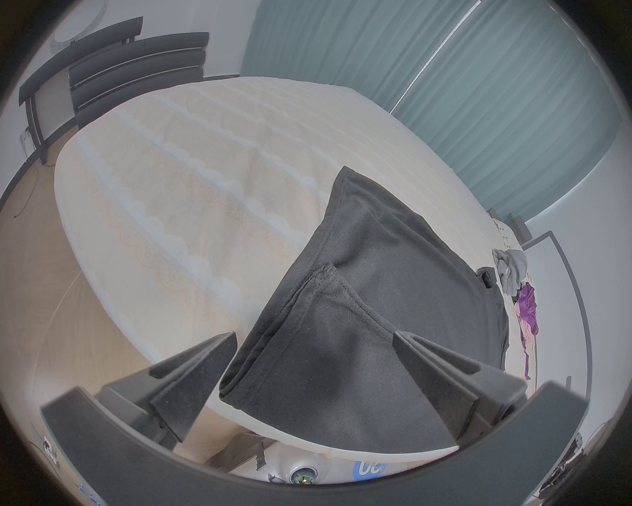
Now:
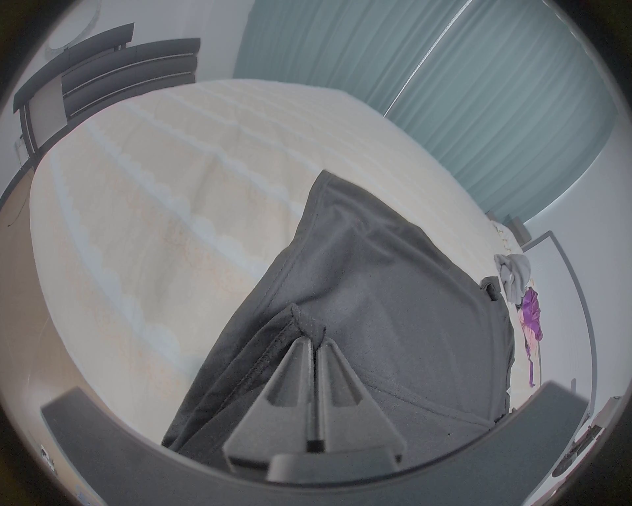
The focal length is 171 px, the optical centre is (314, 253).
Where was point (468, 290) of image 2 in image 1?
[463, 274]
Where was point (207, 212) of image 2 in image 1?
[256, 195]
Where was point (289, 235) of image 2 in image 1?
[320, 216]
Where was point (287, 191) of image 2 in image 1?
[315, 182]
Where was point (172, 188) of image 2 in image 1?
[224, 174]
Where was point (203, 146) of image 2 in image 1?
[242, 140]
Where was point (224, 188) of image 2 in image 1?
[267, 177]
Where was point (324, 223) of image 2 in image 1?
[346, 208]
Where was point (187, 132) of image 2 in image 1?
[223, 127]
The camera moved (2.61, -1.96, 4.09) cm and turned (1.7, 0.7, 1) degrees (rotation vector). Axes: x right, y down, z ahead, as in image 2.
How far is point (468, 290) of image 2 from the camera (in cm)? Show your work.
Match in image 1: (463, 274)
Lens distortion: too large to triangulate
Depth by eye: about 22.4 cm
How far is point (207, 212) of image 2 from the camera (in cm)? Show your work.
Match in image 1: (256, 195)
Lens distortion: too large to triangulate
Depth by eye: about 12.4 cm
